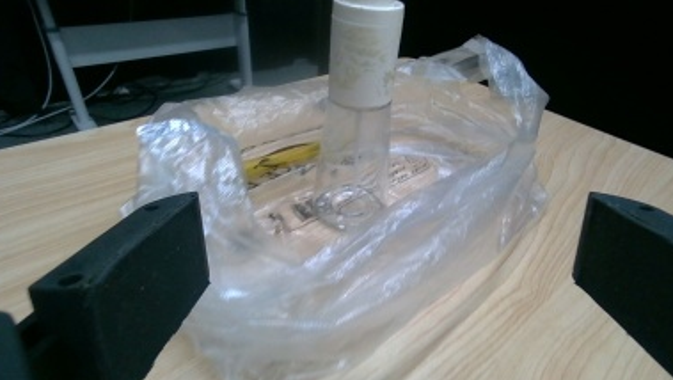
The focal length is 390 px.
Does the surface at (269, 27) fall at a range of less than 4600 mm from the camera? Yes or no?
Yes.
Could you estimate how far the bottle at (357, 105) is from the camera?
25.6 cm.
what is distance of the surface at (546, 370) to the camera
22.5 cm.
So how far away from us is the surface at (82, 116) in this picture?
163.3 cm.
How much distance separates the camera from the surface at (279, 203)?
32.8 cm.
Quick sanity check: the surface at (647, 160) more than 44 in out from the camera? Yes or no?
No.
